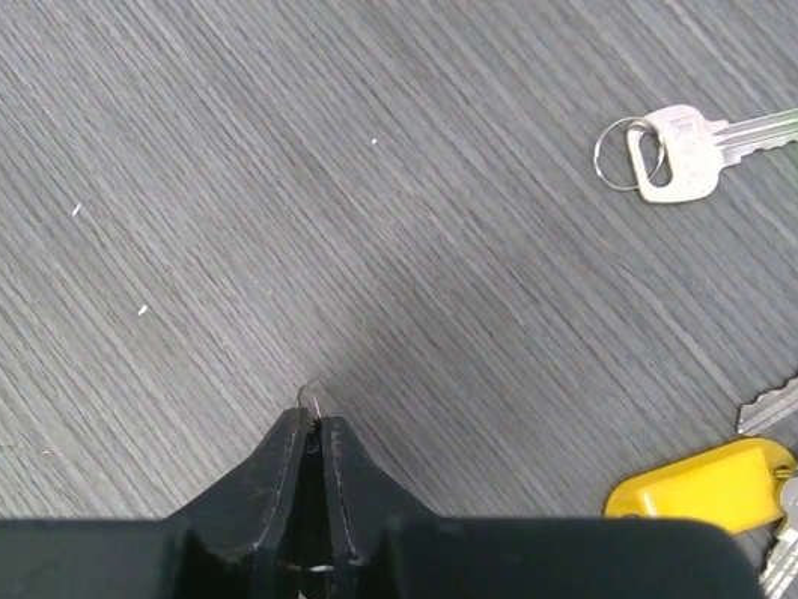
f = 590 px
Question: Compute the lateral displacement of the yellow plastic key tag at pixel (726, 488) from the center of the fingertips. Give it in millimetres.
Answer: right by 103

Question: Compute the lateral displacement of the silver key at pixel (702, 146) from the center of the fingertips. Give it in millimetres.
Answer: right by 99

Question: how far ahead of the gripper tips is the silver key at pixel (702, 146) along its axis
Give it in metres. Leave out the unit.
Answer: 0.054

